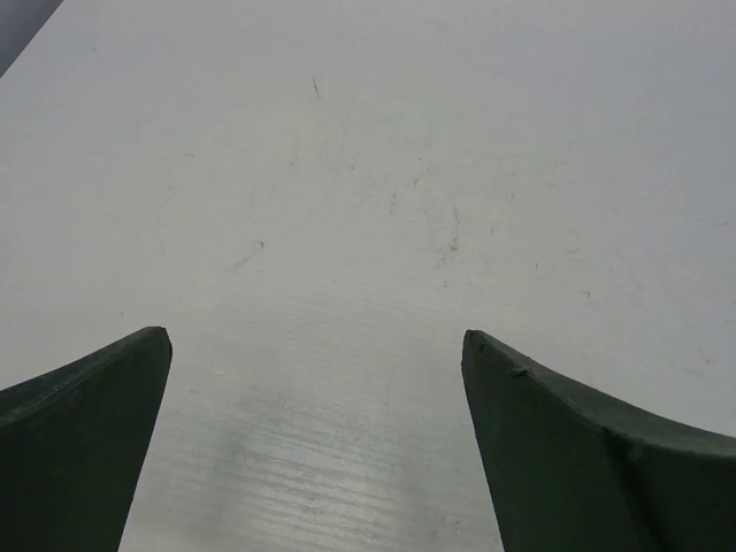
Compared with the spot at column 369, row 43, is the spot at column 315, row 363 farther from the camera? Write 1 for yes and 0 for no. 0
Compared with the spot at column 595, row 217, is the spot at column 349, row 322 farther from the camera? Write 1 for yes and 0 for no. 0
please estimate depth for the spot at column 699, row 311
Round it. 0.25 m.
